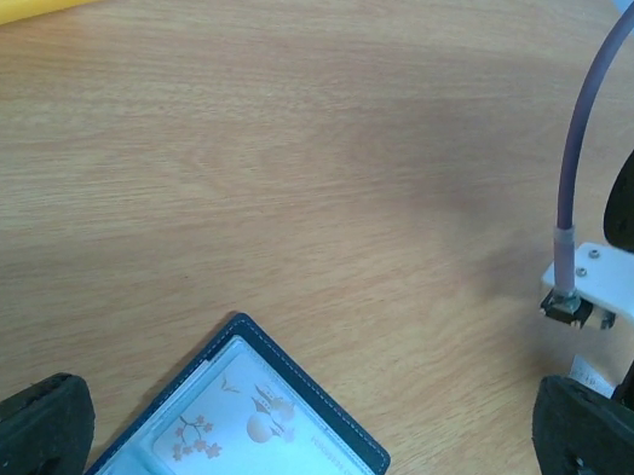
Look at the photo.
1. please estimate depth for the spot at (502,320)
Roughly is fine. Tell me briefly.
Around 309 mm.
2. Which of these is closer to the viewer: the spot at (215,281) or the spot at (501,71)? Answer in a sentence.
That's the spot at (215,281).
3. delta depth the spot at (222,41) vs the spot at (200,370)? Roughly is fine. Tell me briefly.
92 mm behind.
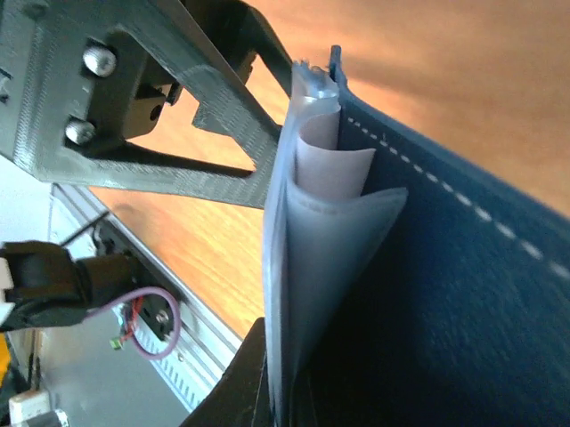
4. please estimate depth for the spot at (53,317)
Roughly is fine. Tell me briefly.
Around 353 mm.
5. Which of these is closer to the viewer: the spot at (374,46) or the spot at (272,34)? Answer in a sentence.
That's the spot at (272,34).
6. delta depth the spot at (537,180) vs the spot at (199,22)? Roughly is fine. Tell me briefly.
38 mm behind.
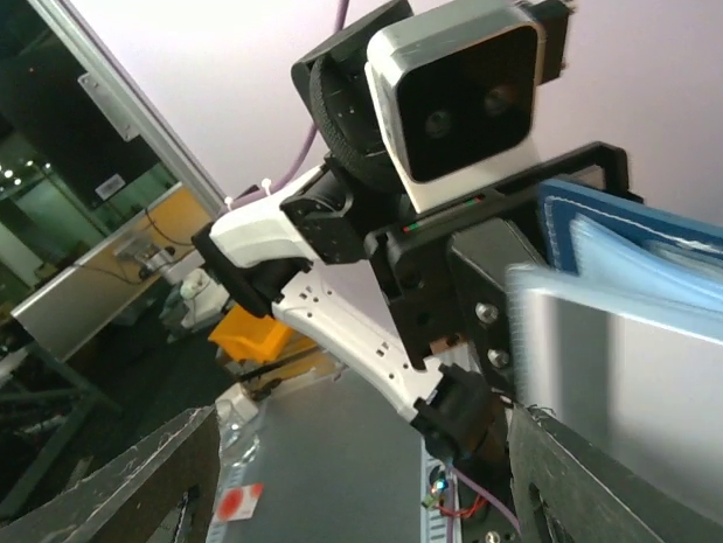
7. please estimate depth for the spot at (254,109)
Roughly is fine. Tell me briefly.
Around 641 mm.
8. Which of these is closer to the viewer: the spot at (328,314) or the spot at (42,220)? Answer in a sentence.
That's the spot at (328,314).
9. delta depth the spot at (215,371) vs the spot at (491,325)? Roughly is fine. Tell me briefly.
2784 mm behind.
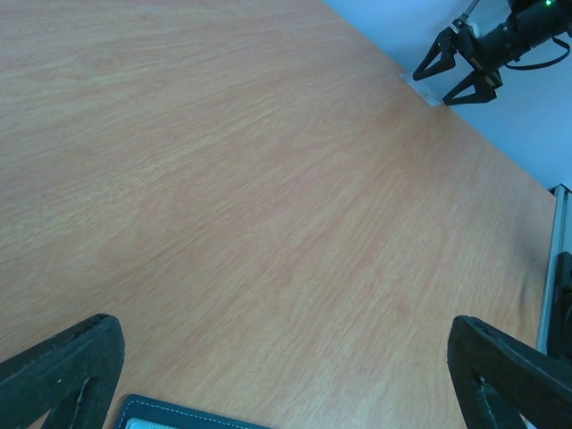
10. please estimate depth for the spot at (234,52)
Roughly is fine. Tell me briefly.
Around 458 mm.
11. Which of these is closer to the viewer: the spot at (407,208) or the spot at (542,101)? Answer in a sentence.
That's the spot at (407,208).
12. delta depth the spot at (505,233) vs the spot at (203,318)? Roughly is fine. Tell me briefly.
224 mm behind.
